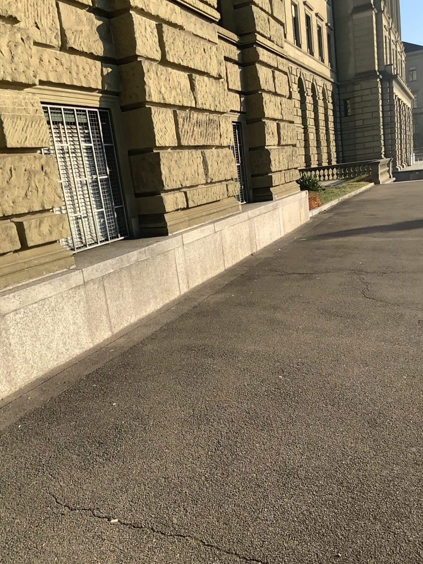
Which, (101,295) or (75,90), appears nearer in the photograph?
(101,295)

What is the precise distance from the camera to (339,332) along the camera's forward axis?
13.1 feet

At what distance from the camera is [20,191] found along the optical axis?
372 centimetres

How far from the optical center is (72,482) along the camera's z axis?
7.75ft

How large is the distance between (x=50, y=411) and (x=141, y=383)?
639 mm

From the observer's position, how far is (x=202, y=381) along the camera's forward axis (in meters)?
3.35

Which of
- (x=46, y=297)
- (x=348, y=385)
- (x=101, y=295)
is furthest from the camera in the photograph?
(x=101, y=295)

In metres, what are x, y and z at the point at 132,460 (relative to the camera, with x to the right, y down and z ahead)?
(-0.42, 0.98, 2.49)

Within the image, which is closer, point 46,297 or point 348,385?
point 348,385

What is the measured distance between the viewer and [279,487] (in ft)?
7.21

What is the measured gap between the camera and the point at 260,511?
2.06 metres

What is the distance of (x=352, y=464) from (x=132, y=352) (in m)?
2.17

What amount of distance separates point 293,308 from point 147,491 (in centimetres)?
284

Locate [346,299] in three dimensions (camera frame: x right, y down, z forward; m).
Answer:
(1.39, 0.24, 4.82)

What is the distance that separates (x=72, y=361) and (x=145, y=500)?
1883 millimetres

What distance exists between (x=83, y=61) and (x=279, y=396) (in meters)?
4.00

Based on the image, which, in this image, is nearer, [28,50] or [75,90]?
[28,50]

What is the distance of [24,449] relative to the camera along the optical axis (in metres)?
2.70

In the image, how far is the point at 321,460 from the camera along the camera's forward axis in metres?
2.36

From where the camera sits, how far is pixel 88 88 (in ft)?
16.4

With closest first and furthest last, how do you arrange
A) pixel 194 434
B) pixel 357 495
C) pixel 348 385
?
pixel 357 495, pixel 194 434, pixel 348 385

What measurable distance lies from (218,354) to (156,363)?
499 mm

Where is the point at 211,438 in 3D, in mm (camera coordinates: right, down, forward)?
(5, 910, 2629)
